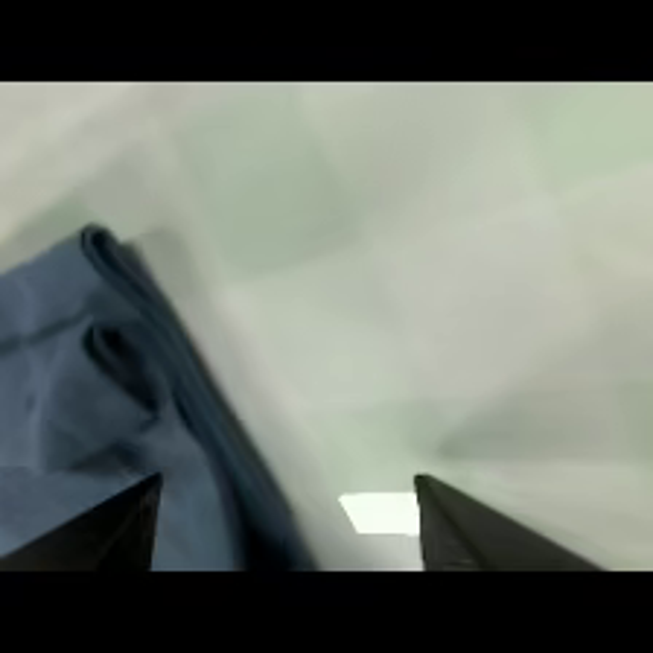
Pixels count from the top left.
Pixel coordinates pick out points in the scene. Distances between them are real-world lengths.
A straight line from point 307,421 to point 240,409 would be 25 millimetres long.
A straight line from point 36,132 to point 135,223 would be 40 millimetres long.
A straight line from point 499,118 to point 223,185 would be 69 millimetres long.
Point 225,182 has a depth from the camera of 165 millimetres.
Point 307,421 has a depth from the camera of 199 millimetres.
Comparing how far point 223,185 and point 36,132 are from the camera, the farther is point 36,132.
